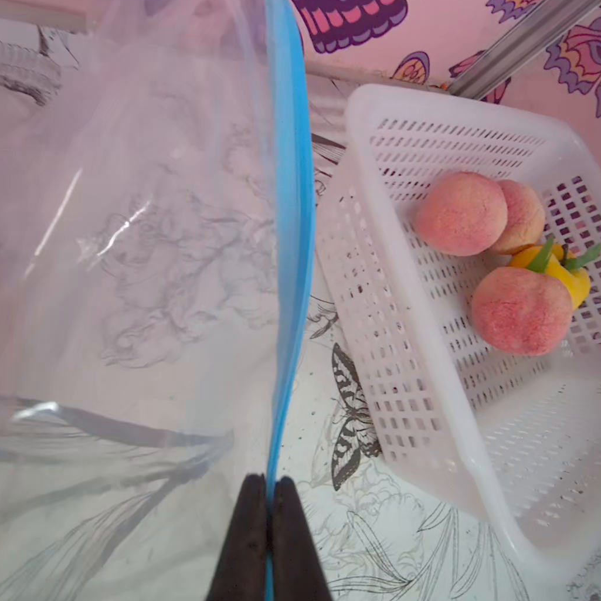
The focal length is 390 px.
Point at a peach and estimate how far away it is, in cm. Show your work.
Location: (462, 215)
Edge pixels: (428, 193), (499, 236)
Size in pixels = sqrt((499 - 428)^2 + (236 - 193)^2) = 83 px
Actual size ≈ 6.8 cm
Distance from the camera = focal length * actual size / size in pixels = 390 * 6.8 / 83 = 32.0 cm
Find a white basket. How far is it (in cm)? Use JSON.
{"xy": [533, 440], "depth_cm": 30.4}
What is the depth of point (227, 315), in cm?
25.9
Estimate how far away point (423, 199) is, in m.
0.38
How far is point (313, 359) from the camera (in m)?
0.28
